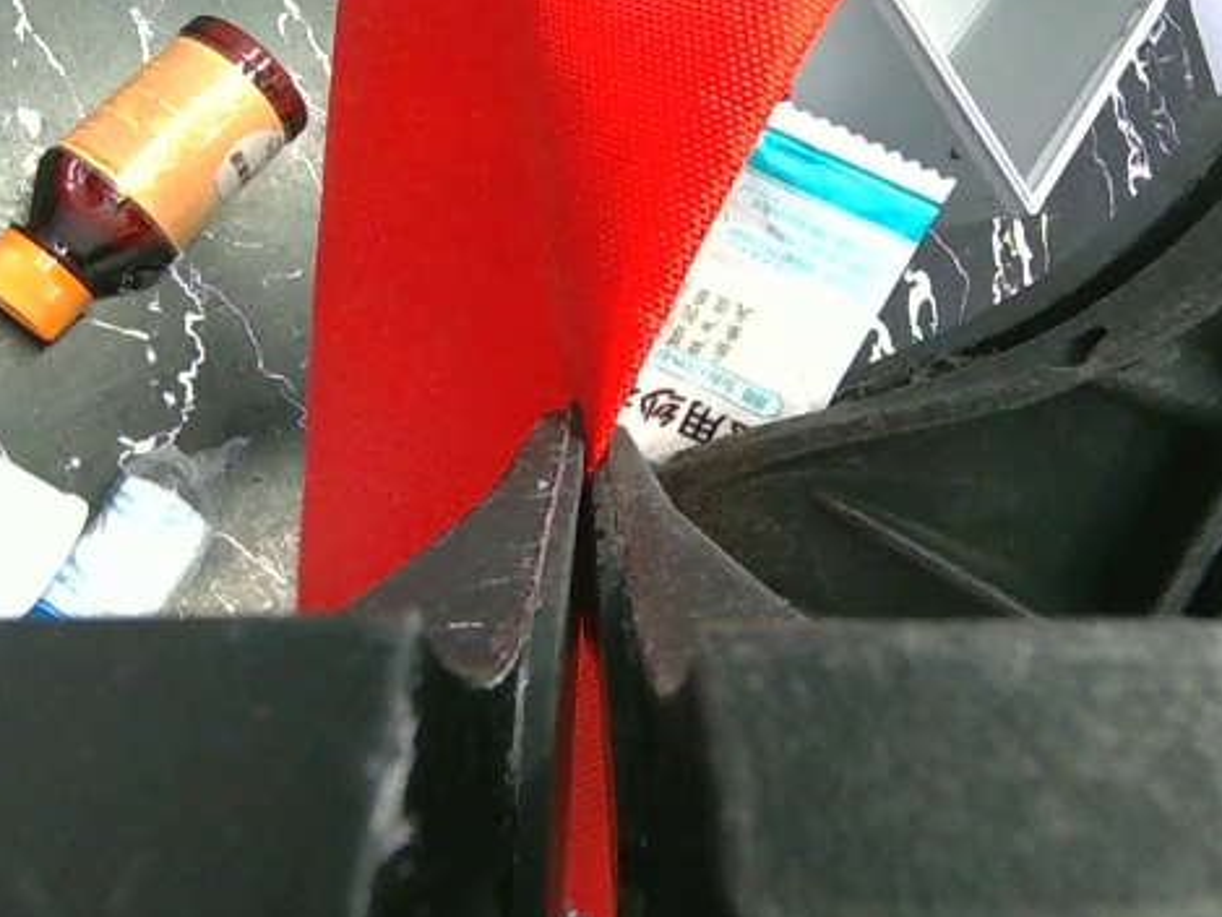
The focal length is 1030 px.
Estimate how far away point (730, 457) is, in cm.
16.2
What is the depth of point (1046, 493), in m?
0.146
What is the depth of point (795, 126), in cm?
15.4
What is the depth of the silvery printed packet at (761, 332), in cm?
16.3
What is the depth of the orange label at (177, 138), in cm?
28.9
